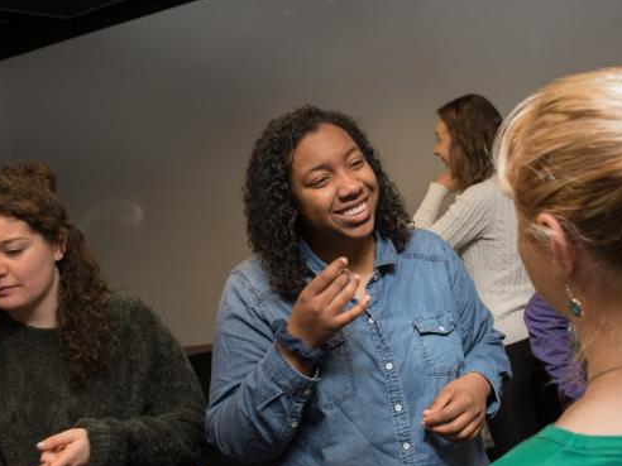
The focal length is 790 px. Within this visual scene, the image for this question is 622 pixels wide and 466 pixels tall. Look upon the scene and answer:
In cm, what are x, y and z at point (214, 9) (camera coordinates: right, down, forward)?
(-54, -126, 456)

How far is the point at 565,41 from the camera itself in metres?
3.54

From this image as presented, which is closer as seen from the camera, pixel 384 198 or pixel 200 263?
pixel 384 198

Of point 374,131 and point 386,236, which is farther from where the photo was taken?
point 374,131

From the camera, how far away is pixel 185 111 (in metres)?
4.82

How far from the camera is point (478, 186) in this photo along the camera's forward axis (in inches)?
106

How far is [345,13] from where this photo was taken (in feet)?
13.6

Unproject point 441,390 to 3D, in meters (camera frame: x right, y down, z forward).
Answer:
(0.22, 0.27, 1.32)

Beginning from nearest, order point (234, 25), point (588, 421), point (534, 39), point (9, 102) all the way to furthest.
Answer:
point (588, 421) < point (534, 39) < point (234, 25) < point (9, 102)

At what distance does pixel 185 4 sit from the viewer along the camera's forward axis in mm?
4655

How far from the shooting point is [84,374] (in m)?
1.48

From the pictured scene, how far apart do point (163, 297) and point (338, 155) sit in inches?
150

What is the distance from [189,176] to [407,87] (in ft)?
5.06

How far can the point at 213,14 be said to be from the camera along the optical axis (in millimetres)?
4571

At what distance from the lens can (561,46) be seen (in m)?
3.56

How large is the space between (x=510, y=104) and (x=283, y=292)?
267 cm

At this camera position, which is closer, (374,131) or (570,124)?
(570,124)

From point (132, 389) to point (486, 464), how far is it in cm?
68

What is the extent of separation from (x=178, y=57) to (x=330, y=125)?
11.6ft

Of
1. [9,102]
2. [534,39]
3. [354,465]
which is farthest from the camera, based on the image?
[9,102]

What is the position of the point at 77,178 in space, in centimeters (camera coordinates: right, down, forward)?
(-152, -35, 529)

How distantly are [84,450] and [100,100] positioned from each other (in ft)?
13.4

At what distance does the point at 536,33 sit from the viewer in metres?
3.62
